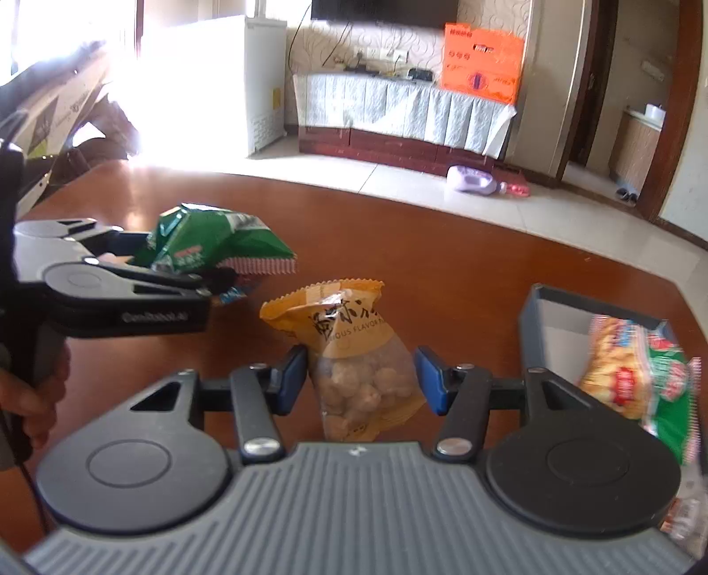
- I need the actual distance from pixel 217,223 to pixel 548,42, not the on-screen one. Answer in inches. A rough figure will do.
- About 89 in.
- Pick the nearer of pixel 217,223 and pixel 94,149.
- Pixel 217,223 is the nearer one.
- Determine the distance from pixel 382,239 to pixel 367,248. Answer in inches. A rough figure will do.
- The distance is about 1 in.
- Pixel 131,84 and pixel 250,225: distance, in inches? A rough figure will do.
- ~95 in
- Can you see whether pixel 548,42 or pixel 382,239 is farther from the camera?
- Looks like pixel 548,42.
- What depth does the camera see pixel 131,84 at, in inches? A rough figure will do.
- That's 62 in.
